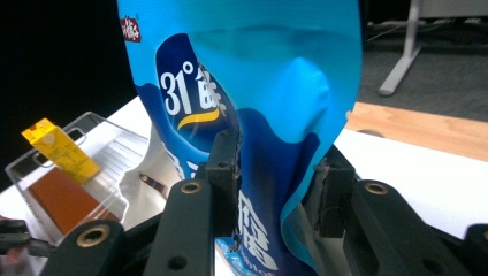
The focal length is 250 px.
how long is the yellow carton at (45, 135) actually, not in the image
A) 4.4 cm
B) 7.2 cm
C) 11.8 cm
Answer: C)
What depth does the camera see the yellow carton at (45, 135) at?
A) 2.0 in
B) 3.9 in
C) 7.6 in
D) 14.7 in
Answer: D)
